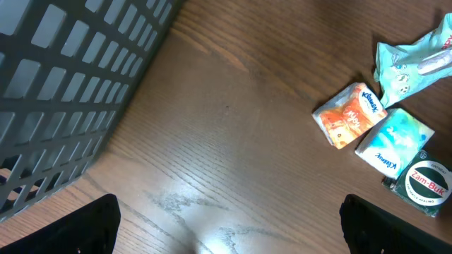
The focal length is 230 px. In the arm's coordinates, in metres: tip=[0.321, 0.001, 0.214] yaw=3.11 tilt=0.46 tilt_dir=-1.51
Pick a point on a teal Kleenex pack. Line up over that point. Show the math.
Teal Kleenex pack: at (394, 141)
Where the gripper would land: (234, 151)
Error right in the picture ~ 0.192 m
Error up in the picture ~ 0.019 m
Picture right, in the arm's axes = (cos(yaw), sin(yaw)) = (cos(3.11), sin(3.11)) = (-1.000, 0.032)
Picture up, in the arm's axes = (-sin(yaw), cos(yaw)) = (-0.032, -1.000)
Move = error right * picture right + error up * picture up = 0.192 * (-1.000, 0.032) + 0.019 * (-0.032, -1.000) = (-0.193, -0.013) m
New position = tip + move = (0.321, 0.001) + (-0.193, -0.013) = (0.128, -0.012) m
Distance to move = sqrt((-0.193)**2 + (-0.013)**2) = 0.193 m
Lined up before moving (within 0.02 m)? 0.193 >= 0.02, so no
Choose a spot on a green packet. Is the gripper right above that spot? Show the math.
Green packet: at (421, 186)
Where the gripper would land: (234, 151)
Error right in the picture ~ 0.230 m
Error up in the picture ~ -0.036 m
Picture right, in the arm's axes = (cos(yaw), sin(yaw)) = (cos(3.11), sin(3.11)) = (-1.000, 0.032)
Picture up, in the arm's axes = (-sin(yaw), cos(yaw)) = (-0.032, -1.000)
Move = error right * picture right + error up * picture up = 0.230 * (-1.000, 0.032) + (-0.036) * (-0.032, -1.000) = (-0.229, 0.043) m
New position = tip + move = (0.321, 0.001) + (-0.229, 0.043) = (0.092, 0.044) m
Distance to move = sqrt((-0.229)**2 + 0.043**2) = 0.233 m
Lined up (within 0.02 m)? 0.233 >= 0.02, so no
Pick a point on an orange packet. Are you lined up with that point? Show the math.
Orange packet: at (352, 112)
Where the gripper would land: (234, 151)
Error right in the picture ~ 0.140 m
Error up in the picture ~ 0.053 m
Picture right, in the arm's axes = (cos(yaw), sin(yaw)) = (cos(3.11), sin(3.11)) = (-1.000, 0.032)
Picture up, in the arm's axes = (-sin(yaw), cos(yaw)) = (-0.032, -1.000)
Move = error right * picture right + error up * picture up = 0.140 * (-1.000, 0.032) + 0.053 * (-0.032, -1.000) = (-0.142, -0.049) m
New position = tip + move = (0.321, 0.001) + (-0.142, -0.049) = (0.179, -0.048) m
Distance to move = sqrt((-0.142)**2 + (-0.049)**2) = 0.150 m
Lined up (within 0.02 m)? 0.150 >= 0.02, so no
